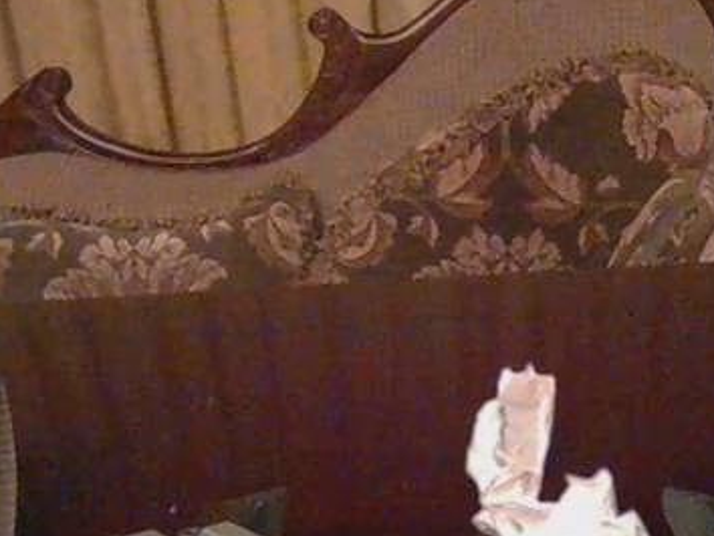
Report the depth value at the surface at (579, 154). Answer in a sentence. I'd estimate 132 cm.
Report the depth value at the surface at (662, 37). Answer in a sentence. I'd estimate 149 cm.
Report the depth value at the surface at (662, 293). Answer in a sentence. I'd estimate 42 cm.
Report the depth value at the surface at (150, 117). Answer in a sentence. I'd estimate 218 cm.
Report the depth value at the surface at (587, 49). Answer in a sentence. I'd estimate 147 cm.
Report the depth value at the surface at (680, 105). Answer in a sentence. I'd estimate 130 cm.
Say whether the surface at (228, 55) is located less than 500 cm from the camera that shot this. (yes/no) Yes.
